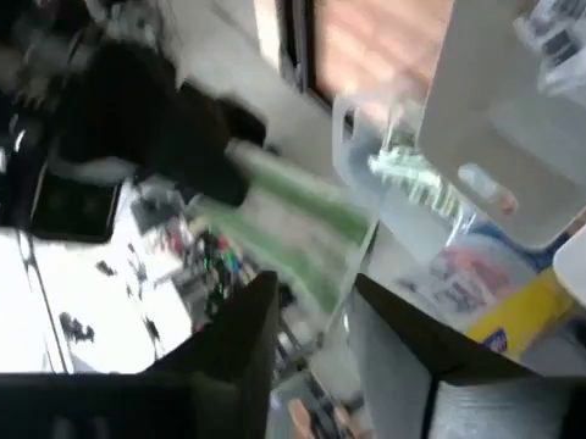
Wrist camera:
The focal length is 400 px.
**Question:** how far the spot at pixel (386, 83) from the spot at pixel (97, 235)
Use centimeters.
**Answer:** Around 35.4 centimeters, point to point.

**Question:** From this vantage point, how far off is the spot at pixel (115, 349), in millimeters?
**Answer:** The spot at pixel (115, 349) sits about 3456 millimeters away.

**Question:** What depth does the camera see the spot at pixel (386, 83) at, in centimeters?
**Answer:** 44.3 centimeters or so.

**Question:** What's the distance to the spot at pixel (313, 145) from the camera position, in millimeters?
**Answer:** Close to 2979 millimeters.

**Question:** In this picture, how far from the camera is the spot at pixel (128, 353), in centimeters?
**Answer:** Roughly 352.0 centimeters from the viewpoint.

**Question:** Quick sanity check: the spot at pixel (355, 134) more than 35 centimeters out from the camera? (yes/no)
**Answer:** Yes

